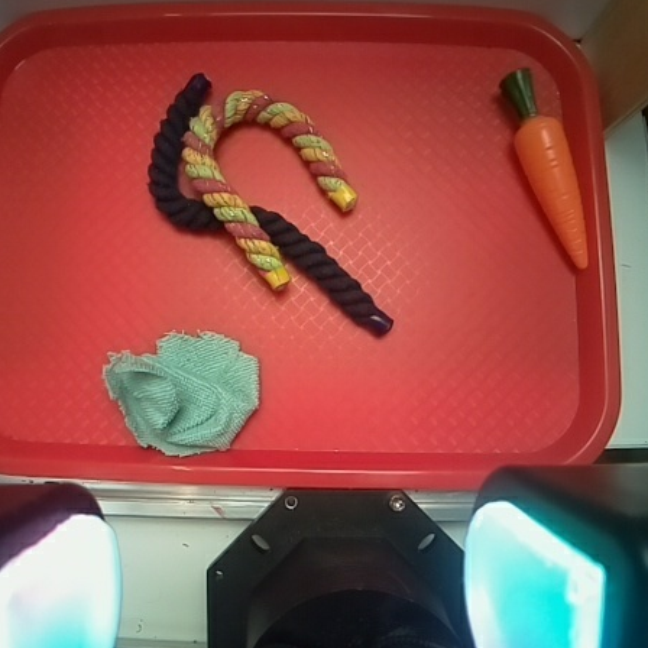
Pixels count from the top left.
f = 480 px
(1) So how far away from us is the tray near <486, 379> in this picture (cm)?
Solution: 27.7 cm, roughly.
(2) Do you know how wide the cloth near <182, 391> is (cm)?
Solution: 8.5 cm, roughly.
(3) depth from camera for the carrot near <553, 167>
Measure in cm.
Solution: About 26.9 cm.
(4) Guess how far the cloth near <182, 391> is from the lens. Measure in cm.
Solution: 26.9 cm from the camera.
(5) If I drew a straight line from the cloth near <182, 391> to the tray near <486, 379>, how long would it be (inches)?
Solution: Around 6.9 in.
